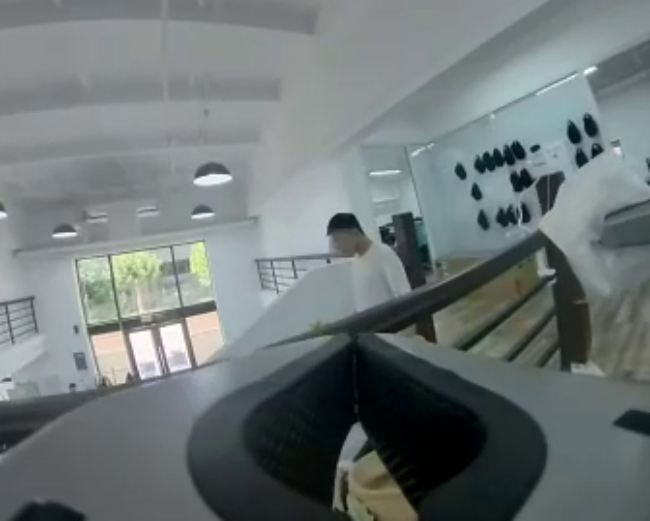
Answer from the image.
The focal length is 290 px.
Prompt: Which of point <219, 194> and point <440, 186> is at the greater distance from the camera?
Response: point <219, 194>

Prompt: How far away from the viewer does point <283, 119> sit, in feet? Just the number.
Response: 13.5

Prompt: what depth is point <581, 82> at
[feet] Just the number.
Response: 6.6

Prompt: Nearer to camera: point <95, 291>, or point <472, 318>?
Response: point <472, 318>

